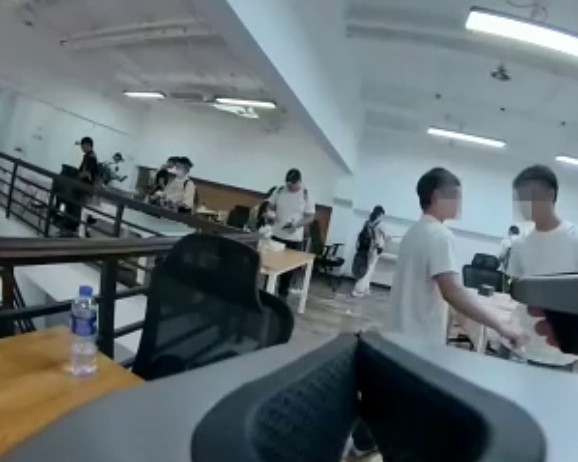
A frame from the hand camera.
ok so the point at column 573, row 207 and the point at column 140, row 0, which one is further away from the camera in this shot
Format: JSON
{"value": "point at column 573, row 207"}
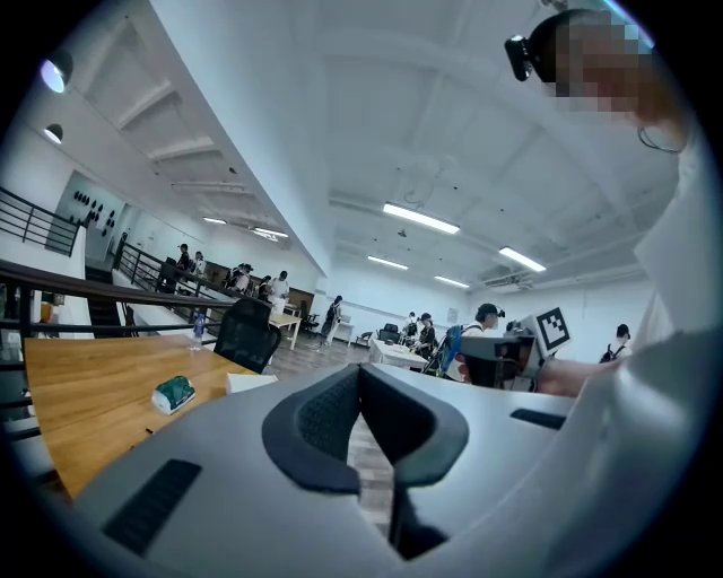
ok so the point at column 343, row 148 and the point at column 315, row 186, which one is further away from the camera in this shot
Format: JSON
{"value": "point at column 315, row 186"}
